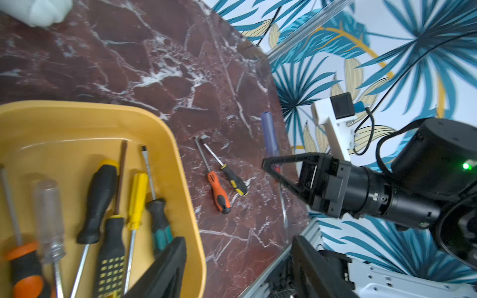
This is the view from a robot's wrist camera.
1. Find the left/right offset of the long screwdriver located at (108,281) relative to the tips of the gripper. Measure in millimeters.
left by 134 mm
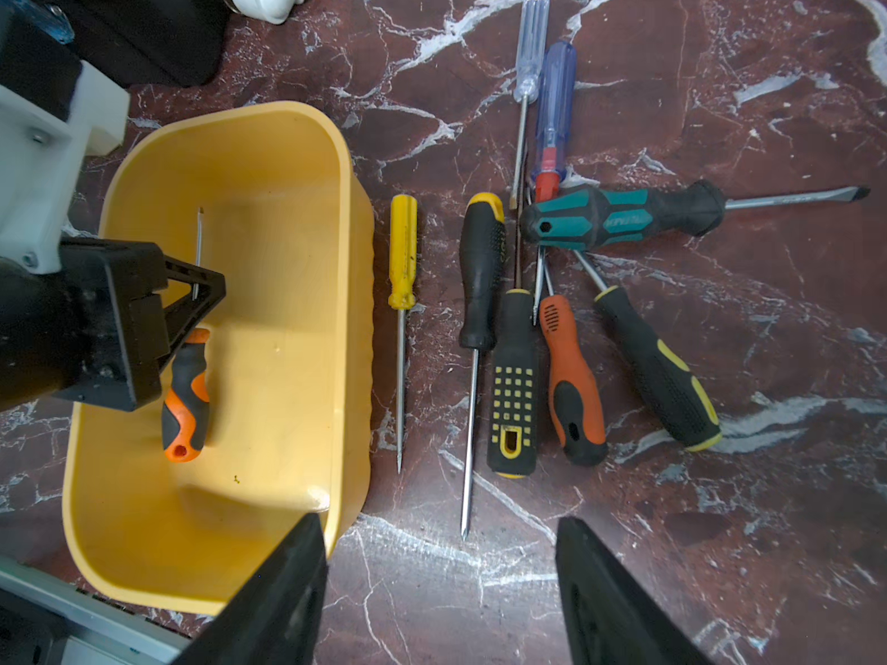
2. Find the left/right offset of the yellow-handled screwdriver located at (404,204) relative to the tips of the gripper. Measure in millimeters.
left by 23 mm
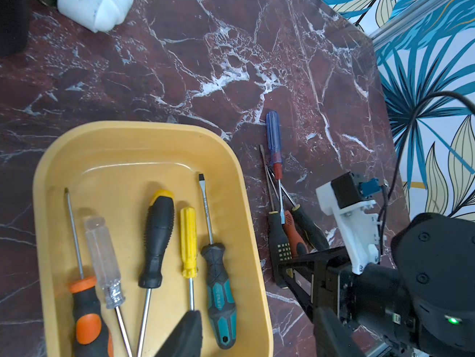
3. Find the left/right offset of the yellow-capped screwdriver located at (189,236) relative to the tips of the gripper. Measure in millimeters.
left by 71 mm
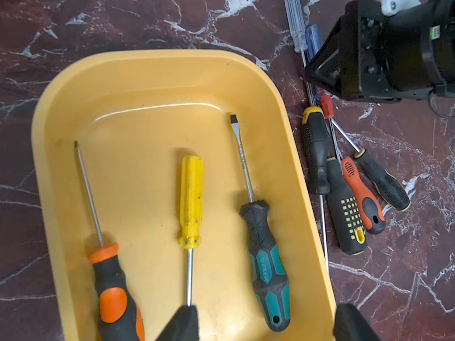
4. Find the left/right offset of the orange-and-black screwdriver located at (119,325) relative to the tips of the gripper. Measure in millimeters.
left by 93 mm
